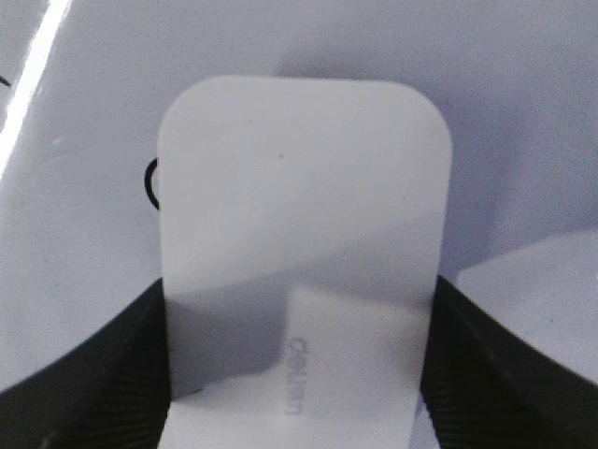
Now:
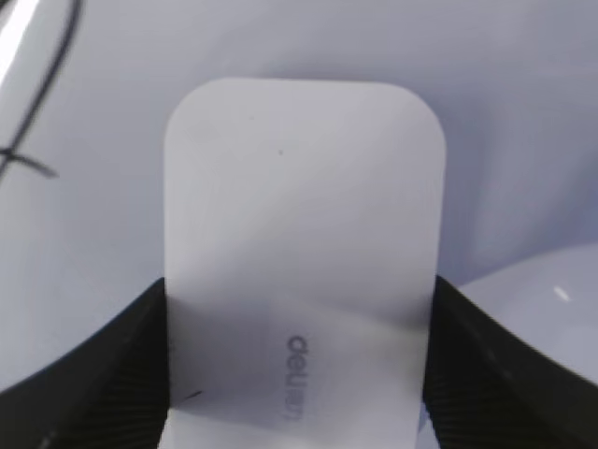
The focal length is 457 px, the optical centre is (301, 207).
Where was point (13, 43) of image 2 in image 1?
out of view
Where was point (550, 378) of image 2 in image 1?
on the gripper
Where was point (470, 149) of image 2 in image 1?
[455, 47]
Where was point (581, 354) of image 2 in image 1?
[578, 264]
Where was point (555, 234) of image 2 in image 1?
[545, 135]
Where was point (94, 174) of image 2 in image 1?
[98, 84]
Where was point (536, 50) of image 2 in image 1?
out of view
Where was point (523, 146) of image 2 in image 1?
[509, 43]
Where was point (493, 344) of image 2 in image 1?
on the gripper
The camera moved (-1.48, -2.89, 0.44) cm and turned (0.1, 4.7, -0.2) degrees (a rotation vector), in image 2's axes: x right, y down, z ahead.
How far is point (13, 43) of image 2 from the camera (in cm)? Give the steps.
In image 1: out of view, so can't triangulate
Estimated depth ≈ 12.6 cm
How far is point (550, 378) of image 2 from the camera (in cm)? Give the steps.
In image 1: it moves with the camera, so can't triangulate
Estimated depth ≈ 7.4 cm
